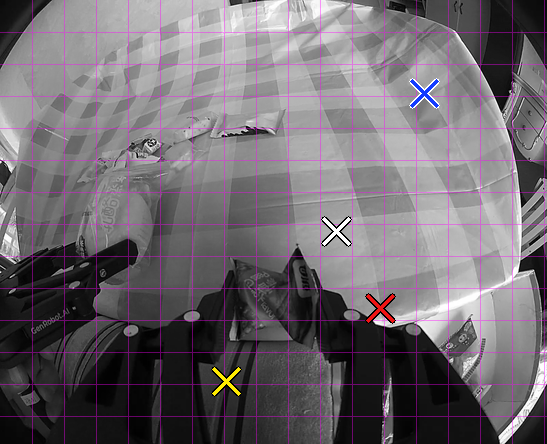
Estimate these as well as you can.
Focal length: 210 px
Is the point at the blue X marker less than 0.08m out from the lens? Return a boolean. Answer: false
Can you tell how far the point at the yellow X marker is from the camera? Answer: around 0.099m
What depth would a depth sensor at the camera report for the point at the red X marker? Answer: around 0.128m
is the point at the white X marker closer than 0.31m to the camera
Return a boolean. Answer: true
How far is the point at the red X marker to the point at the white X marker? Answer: around 0.069m
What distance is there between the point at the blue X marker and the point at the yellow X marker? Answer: around 0.380m
